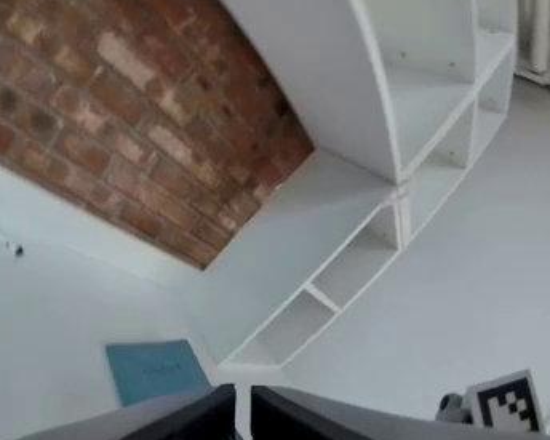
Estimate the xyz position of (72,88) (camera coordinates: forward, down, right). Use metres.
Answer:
(0.322, -0.248, -0.337)

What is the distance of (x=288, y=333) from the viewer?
0.679 m

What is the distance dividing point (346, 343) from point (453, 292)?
40.1 centimetres

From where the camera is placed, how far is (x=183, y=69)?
0.423 m

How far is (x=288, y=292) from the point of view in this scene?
44.9 centimetres

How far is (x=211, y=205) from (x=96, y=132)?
1.030 feet

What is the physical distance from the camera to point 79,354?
219mm

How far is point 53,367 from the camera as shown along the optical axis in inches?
6.91

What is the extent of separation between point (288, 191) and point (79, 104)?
467 mm

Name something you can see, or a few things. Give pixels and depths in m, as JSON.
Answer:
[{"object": "brick wall", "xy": [117, 68], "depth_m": 0.354}]

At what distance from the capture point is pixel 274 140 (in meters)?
0.621

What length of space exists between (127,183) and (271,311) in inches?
15.79

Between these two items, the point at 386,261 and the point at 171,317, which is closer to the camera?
the point at 171,317

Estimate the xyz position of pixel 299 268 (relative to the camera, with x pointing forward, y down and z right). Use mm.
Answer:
(463, 92, 49)

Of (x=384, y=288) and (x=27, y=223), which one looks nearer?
(x=27, y=223)

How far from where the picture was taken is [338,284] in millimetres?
691

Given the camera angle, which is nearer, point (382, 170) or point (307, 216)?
point (382, 170)

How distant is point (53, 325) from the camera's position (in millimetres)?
219
